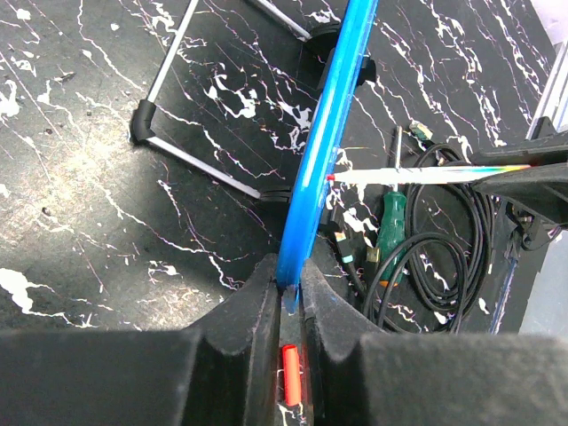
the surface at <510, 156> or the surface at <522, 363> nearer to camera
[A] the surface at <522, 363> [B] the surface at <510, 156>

A

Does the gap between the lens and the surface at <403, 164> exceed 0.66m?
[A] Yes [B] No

B

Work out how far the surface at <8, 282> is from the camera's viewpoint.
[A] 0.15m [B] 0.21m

B

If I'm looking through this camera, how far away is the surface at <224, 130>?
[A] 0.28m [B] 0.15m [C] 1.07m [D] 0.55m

A

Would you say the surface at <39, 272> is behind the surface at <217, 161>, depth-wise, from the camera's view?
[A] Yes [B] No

B

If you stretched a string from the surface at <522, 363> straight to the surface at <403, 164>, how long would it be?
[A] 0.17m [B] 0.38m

B

